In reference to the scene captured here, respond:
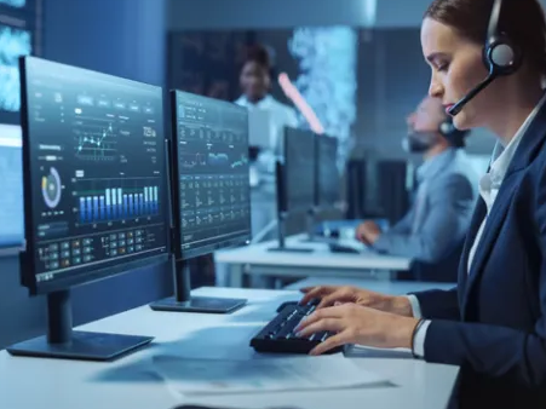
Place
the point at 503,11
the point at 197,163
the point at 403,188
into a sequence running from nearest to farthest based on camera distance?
the point at 503,11, the point at 197,163, the point at 403,188

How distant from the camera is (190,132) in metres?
1.58

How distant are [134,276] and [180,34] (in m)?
2.15

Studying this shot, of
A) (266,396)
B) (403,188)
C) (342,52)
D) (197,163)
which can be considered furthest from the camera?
(342,52)

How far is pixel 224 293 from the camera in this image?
1901 millimetres

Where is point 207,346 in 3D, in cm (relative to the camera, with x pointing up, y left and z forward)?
(-26, 12, 131)

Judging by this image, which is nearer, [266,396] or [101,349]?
[266,396]

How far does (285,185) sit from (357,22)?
251 centimetres

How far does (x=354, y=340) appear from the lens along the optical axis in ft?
3.81

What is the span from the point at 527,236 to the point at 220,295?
94 cm

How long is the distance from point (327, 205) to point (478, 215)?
7.51 feet

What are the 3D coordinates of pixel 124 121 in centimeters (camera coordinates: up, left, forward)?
(15, 27, 134)

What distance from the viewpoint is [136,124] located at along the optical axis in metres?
1.38

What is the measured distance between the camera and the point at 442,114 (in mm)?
3095

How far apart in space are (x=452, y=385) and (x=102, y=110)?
2.43ft

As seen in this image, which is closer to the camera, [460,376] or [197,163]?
[460,376]

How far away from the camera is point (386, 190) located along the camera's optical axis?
13.0ft

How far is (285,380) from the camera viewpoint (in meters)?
1.06

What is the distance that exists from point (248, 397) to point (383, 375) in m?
0.23

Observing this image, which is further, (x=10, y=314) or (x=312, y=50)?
(x=312, y=50)

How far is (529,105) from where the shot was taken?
48.9 inches

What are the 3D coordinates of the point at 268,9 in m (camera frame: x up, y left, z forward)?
(1.42, 0.03, 5.26)

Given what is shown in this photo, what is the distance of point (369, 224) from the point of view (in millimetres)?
3265
